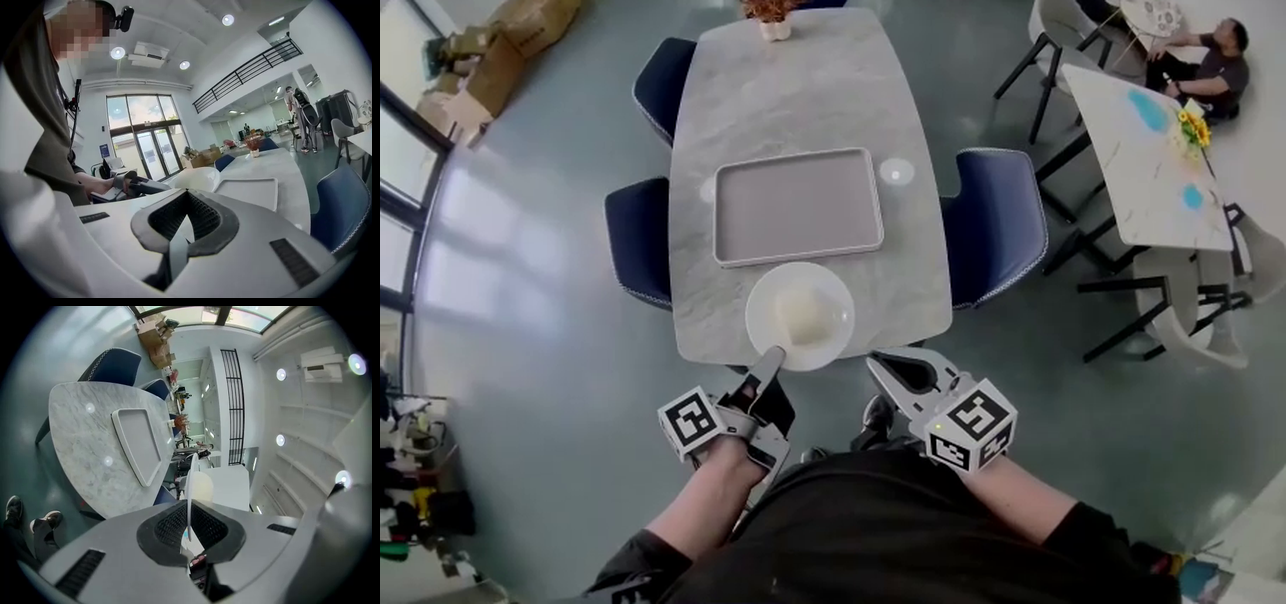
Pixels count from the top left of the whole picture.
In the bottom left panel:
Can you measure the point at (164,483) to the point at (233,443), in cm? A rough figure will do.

Around 380 centimeters

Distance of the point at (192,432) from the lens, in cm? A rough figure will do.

Around 708 centimeters

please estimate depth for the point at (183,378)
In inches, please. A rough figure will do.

Around 209 inches

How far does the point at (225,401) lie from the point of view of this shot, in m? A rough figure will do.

Around 3.39 meters

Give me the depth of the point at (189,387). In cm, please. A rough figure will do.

Around 557 centimeters

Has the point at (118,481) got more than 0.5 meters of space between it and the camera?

No

